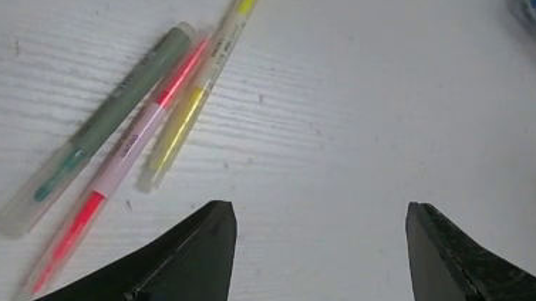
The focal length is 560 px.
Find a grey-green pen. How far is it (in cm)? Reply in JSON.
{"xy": [44, 188], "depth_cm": 22.6}
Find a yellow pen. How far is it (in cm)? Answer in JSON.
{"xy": [186, 112], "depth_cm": 26.9}
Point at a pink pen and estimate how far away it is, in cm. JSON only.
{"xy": [148, 119], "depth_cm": 25.7}
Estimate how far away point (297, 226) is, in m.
0.301
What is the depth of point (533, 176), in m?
0.443
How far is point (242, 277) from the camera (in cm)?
27.6
